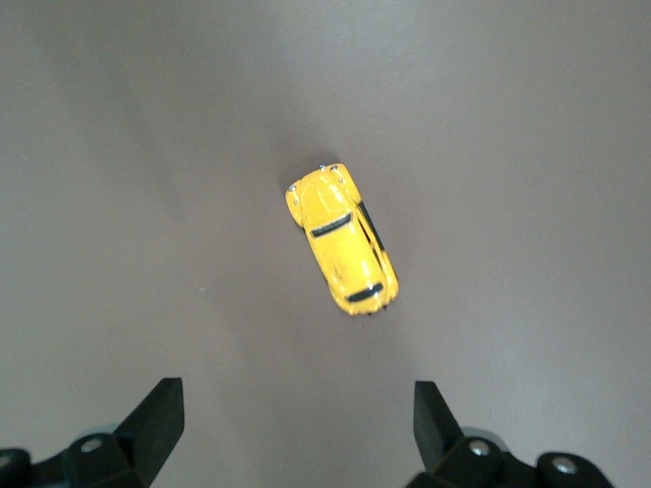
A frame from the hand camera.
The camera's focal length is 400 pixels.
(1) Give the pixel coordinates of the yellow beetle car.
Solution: (342,239)
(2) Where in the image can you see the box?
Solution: Box not visible
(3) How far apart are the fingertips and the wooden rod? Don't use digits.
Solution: Can't see any wooden rod
